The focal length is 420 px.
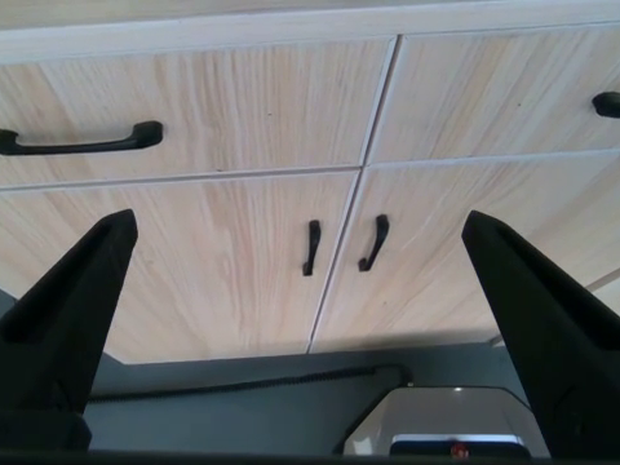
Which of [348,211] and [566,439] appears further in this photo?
[348,211]

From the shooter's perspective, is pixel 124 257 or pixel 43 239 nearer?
pixel 124 257

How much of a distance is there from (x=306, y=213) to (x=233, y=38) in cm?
21.4

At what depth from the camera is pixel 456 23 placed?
0.265m

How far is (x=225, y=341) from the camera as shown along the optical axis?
836mm

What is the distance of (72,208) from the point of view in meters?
0.387

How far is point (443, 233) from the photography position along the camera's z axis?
0.511 meters

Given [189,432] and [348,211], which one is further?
[189,432]

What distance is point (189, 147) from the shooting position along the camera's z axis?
331 mm

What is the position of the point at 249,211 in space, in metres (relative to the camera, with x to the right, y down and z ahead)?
(-0.060, -0.022, 0.424)

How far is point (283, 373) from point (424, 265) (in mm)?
551

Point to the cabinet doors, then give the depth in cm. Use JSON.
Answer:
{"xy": [246, 258], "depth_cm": 51.8}

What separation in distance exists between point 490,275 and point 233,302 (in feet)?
1.835

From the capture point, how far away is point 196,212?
41.4 cm

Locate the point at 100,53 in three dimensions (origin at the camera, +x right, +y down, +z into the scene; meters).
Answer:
(-0.125, -0.107, 0.247)

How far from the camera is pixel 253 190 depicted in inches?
15.45

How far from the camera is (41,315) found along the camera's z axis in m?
0.087

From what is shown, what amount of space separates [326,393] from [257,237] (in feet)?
2.150
